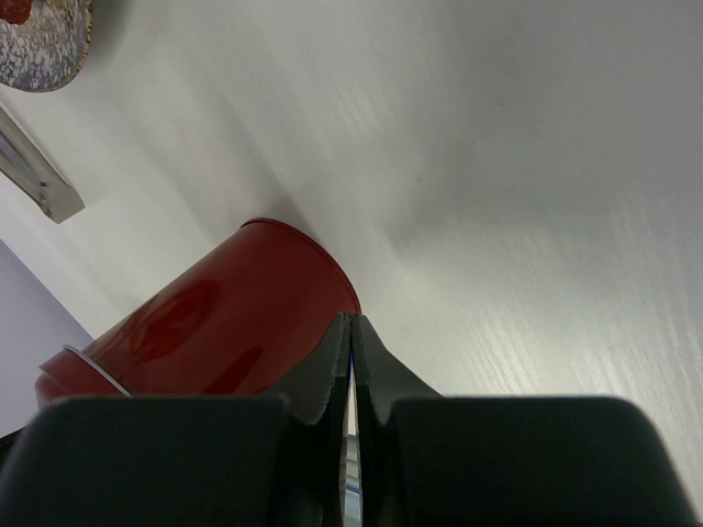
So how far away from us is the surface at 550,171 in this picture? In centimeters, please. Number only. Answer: 12
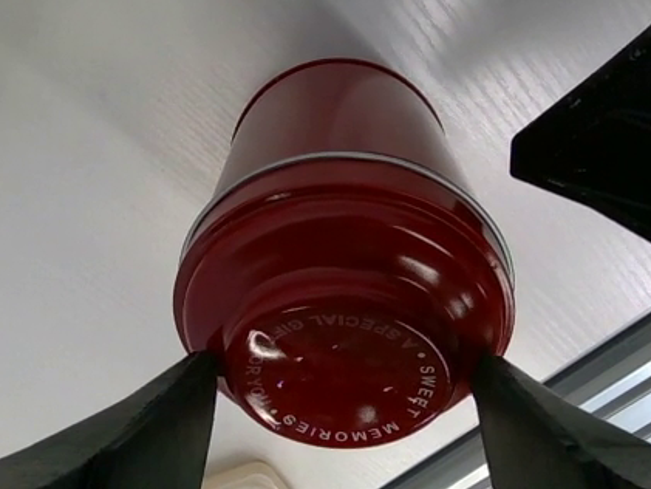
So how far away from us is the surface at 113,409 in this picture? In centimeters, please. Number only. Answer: 10
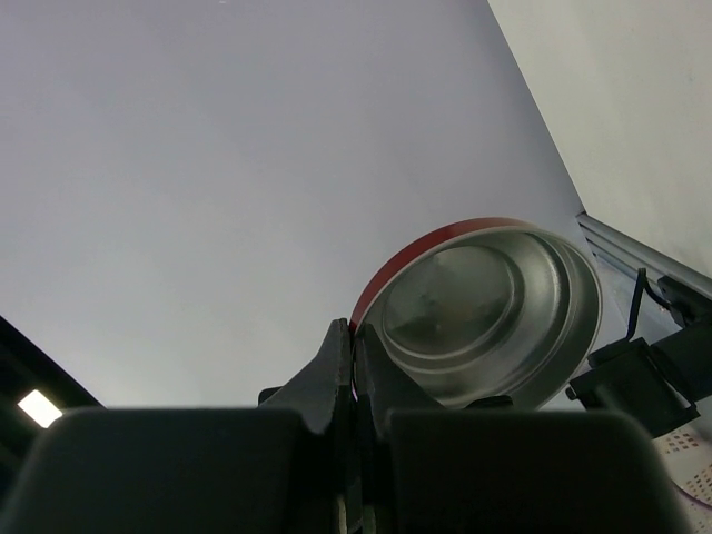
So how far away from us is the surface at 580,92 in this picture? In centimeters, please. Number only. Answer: 44
